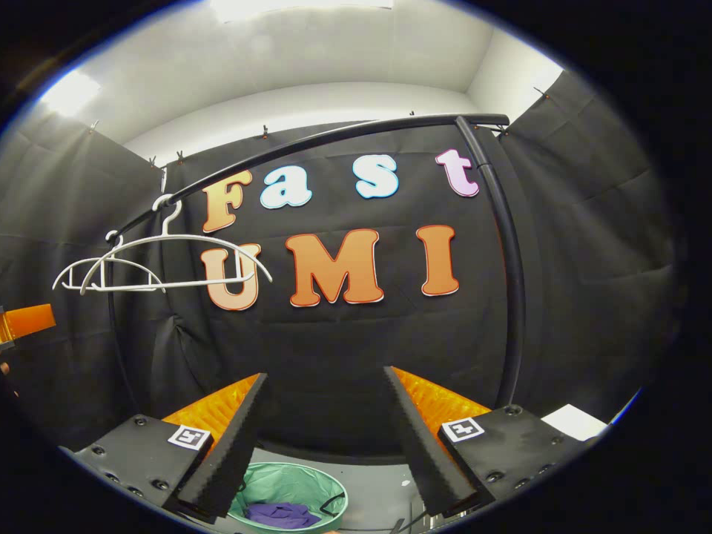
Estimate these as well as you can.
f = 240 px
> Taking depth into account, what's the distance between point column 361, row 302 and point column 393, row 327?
0.172 metres
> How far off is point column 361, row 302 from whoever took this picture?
0.914 metres
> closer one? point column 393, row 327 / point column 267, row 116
Point column 393, row 327
